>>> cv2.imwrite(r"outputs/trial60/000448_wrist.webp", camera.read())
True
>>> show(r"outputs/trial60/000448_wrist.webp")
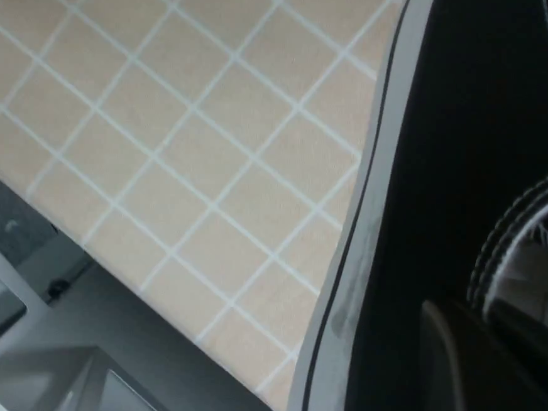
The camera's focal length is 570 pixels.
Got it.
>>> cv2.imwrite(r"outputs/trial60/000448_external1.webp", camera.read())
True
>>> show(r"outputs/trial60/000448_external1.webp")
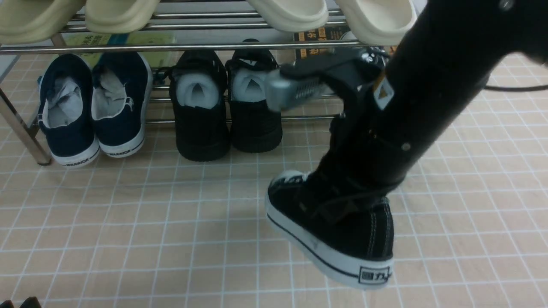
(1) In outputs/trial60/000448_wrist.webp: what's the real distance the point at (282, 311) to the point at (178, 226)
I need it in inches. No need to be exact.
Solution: 3 inches
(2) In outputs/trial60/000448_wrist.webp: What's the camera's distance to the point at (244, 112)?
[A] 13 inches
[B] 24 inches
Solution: [A]
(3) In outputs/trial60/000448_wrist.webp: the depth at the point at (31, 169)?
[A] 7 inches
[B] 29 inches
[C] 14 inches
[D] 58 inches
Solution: [C]
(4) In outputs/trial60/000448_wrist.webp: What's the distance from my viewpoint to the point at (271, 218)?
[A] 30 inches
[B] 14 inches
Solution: [B]
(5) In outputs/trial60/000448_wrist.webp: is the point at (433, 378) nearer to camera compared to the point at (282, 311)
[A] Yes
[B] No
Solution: [A]
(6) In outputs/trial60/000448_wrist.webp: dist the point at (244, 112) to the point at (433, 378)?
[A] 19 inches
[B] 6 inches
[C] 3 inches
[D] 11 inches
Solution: [D]
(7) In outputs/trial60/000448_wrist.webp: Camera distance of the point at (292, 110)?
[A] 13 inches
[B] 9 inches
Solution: [A]
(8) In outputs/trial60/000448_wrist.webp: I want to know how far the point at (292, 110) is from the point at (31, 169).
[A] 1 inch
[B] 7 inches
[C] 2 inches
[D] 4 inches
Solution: [B]
